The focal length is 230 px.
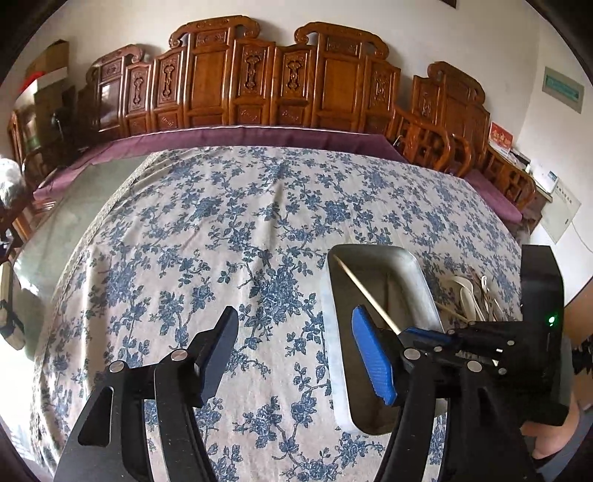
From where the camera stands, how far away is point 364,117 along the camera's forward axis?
42.08 inches

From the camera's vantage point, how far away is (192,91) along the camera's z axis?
921 mm

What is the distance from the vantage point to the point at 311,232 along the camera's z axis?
35.8 centimetres

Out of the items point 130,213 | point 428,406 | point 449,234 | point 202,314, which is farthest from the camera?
point 449,234

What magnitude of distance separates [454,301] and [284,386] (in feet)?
0.917

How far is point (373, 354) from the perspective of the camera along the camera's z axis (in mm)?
87

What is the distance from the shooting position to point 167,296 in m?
0.254

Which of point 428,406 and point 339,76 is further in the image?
point 339,76

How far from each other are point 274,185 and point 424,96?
127.4cm

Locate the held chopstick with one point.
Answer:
[365, 294]

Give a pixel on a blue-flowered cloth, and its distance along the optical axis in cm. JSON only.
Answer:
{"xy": [230, 237], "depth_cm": 33.4}

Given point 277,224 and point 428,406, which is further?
point 277,224

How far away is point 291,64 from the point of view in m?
0.894

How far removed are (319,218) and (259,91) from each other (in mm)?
1007

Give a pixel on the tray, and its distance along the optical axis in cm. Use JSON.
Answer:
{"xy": [374, 250], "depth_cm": 27.8}

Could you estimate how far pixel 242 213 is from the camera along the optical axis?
0.375 meters

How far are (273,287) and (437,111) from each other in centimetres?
149.0

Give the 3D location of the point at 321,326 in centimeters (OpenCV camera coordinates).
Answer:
(2.9, 8.5, 25.3)

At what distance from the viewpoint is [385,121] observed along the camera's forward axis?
3.536 feet

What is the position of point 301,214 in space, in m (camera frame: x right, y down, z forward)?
(0.009, -0.064, 0.385)
